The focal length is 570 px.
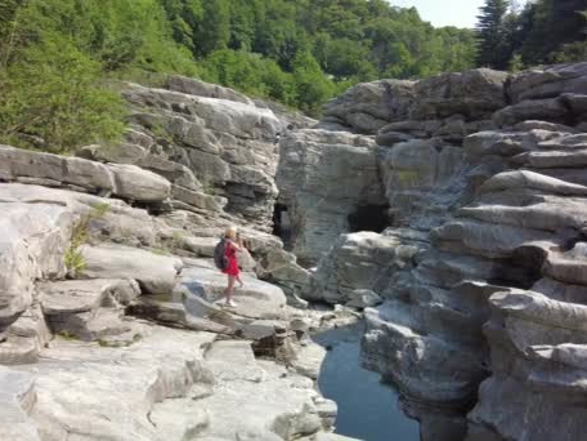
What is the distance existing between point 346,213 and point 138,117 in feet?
64.1

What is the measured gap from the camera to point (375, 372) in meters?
16.0

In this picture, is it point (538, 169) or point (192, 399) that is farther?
point (538, 169)

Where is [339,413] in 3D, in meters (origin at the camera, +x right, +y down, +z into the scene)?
(1.10, 4.61, 13.63)

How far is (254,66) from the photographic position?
72.3 metres

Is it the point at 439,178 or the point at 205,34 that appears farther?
the point at 205,34

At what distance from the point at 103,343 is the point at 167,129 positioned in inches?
447

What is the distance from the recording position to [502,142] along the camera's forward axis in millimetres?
18906

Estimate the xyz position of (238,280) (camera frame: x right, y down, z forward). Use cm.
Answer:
(-105, 115, 1093)

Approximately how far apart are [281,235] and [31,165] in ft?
101

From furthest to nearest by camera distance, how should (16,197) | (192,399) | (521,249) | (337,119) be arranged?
(337,119) → (521,249) → (16,197) → (192,399)

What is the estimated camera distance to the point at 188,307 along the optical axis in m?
9.80

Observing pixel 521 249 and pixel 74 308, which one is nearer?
pixel 74 308

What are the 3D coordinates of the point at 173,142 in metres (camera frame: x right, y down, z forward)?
(-3.75, -2.42, 17.72)

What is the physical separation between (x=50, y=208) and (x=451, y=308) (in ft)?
34.8

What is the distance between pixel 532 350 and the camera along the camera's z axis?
1043 centimetres

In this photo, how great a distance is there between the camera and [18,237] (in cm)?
638

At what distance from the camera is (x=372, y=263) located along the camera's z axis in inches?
947

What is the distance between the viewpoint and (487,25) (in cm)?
4846

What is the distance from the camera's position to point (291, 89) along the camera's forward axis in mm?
68564

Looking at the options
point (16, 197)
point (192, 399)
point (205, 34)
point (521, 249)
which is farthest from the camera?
point (205, 34)

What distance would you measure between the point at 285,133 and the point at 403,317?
69.4 ft

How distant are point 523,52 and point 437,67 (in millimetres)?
35806
